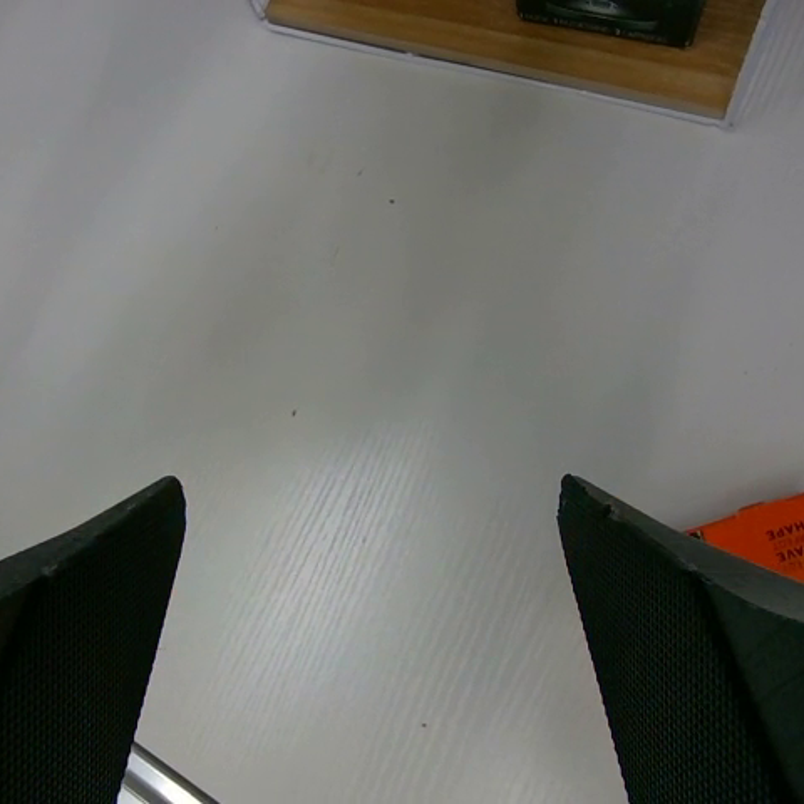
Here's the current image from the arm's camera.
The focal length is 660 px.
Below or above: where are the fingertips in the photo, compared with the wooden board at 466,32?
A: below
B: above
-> A
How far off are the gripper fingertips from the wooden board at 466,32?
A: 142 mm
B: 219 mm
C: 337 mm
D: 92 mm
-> C
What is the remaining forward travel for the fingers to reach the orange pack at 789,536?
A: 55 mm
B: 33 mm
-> A
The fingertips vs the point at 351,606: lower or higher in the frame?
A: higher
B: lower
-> A
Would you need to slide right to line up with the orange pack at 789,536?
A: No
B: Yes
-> B
